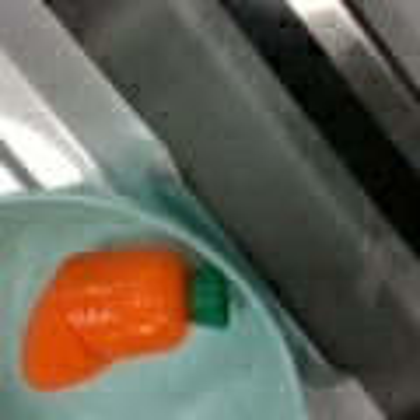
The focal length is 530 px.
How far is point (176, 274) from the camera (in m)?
0.16
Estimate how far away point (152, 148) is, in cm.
17.3
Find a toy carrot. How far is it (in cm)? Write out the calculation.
Pixel: (113, 309)
Opposite edges: (96, 255), (135, 356)
Span in pixels = sqrt((135 - 96)**2 + (356 - 255)**2) = 108 px
Real span ~ 3.3 cm
Depth = focal length * real span / span in pixels = 530 * 3.3 / 108 = 16.2 cm
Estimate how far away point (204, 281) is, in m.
0.16
